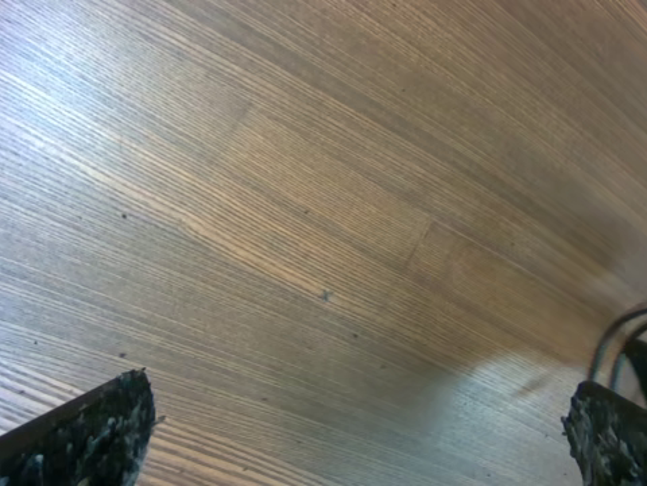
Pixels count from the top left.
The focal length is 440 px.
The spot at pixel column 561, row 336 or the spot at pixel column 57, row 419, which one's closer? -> The spot at pixel column 57, row 419.
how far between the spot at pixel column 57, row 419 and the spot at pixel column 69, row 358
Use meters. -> 0.261 m.
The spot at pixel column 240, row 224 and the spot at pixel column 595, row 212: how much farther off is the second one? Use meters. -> 0.071 m.
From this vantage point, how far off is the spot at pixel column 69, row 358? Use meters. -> 0.299 m.
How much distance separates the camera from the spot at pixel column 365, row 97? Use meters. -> 0.329 m.
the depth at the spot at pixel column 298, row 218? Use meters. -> 0.325 m.
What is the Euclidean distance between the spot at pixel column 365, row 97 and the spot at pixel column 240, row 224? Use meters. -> 0.133 m.
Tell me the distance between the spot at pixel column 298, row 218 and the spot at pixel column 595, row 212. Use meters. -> 0.281 m.
